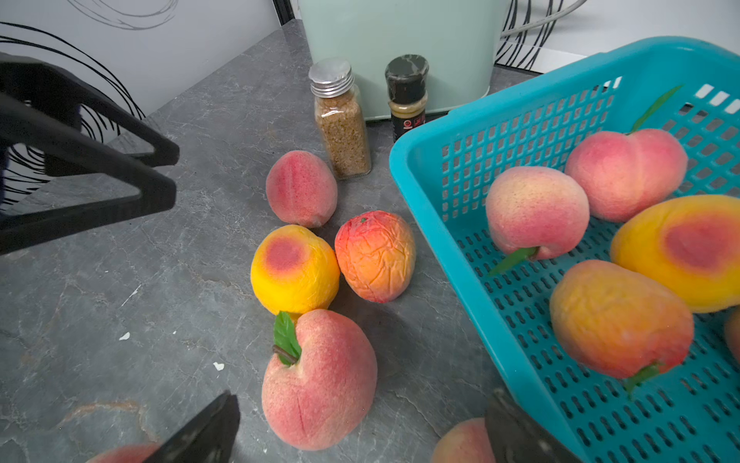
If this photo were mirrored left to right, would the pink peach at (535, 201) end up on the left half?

yes

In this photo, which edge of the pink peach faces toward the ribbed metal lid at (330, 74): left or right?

left

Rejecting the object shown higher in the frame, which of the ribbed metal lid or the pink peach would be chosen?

the pink peach

